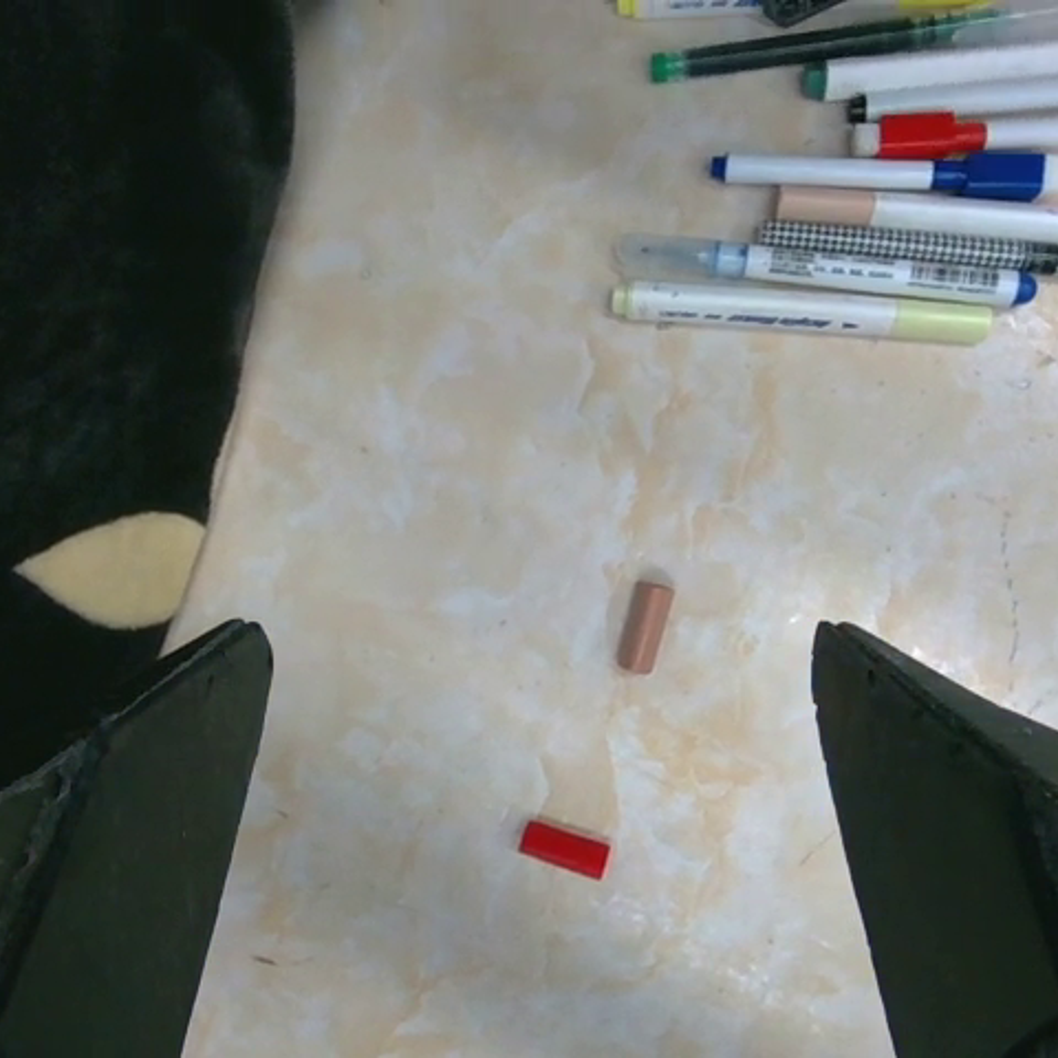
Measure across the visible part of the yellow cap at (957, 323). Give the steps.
Real size ~ 3.0 cm
Endpoints: (897, 318), (991, 327)
Apparent size = sqrt((991 - 897)**2 + (327 - 318)**2) = 94 px
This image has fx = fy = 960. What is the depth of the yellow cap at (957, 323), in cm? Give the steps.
Depth = focal length * real size / apparent size = 960 * 3.0 / 94 = 30.6 cm
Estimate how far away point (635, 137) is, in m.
0.330
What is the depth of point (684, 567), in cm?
32.9
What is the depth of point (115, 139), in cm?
26.1
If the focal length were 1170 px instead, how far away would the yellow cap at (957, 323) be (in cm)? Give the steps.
Depth = focal length * real size / apparent size = 1170 * 3.0 / 94 = 37.3 cm
